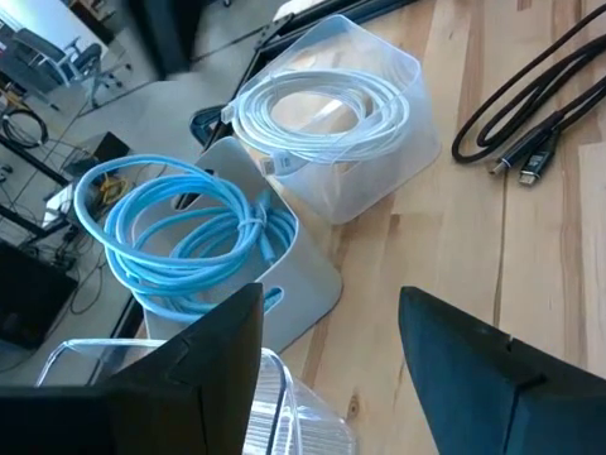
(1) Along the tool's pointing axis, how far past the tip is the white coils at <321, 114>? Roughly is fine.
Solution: approx. 39 cm
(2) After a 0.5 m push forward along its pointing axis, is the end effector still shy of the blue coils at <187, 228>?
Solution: no
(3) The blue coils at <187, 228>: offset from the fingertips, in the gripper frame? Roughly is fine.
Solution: 12 cm left, 8 cm down, 29 cm forward
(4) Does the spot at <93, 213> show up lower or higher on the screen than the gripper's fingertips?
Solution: higher
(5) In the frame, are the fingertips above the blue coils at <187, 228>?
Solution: no
